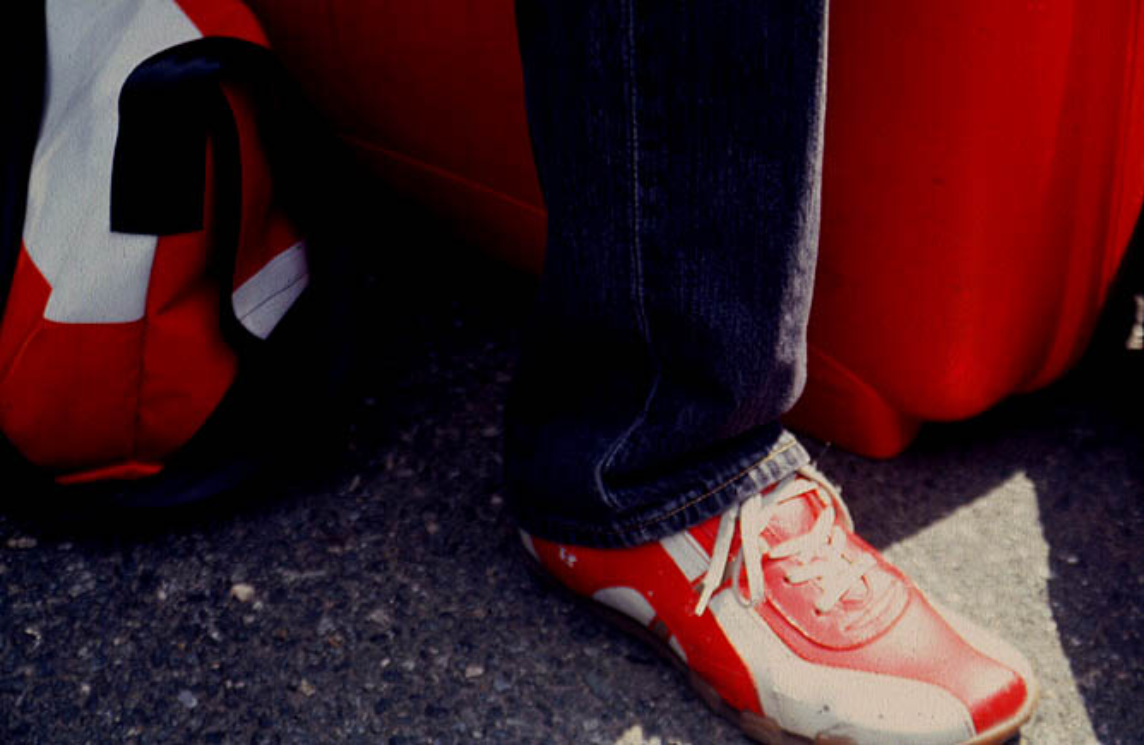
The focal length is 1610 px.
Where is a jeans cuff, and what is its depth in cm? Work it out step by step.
Position in the image: (679, 507)
Edges: (528, 531), (809, 459)
Apparent span = √((809 − 528)² + (531 − 459)²) = 290 px
Real span ≈ 17.5 cm
Depth = focal length × real span / apparent span = 1610 × 17.5 / 290 = 97.2 cm
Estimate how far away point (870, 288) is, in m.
1.03
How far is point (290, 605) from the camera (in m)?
1.04
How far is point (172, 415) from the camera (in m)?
1.06
